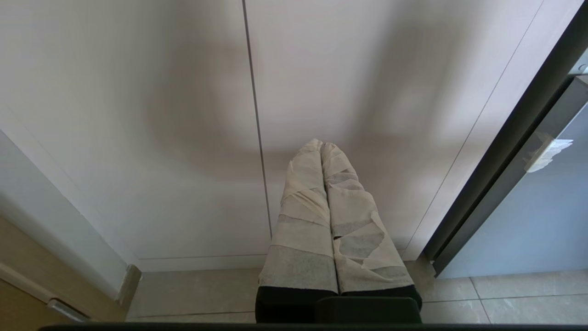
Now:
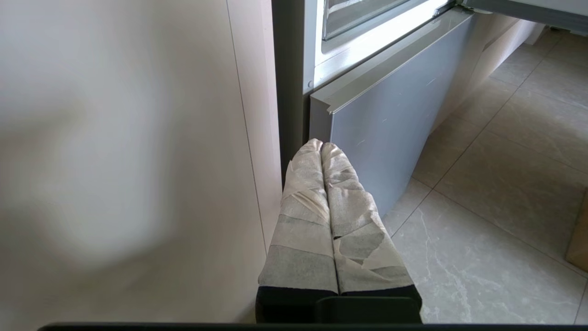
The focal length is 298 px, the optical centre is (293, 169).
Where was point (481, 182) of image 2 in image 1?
out of view
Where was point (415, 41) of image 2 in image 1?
out of view
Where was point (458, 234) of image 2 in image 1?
[579, 282]
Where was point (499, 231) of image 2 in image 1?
out of view
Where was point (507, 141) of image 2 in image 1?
out of view
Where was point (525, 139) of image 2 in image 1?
out of view
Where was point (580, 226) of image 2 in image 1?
out of view
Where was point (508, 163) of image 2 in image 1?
out of view
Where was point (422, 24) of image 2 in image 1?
out of view
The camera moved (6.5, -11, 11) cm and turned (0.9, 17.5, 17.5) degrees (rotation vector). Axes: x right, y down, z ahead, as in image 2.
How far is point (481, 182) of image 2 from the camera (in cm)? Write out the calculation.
In image 1: out of view, so can't triangulate
Estimated depth ≈ 127.6 cm
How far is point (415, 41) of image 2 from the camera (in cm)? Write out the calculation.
In image 1: out of view, so can't triangulate
Estimated depth ≈ 59.6 cm
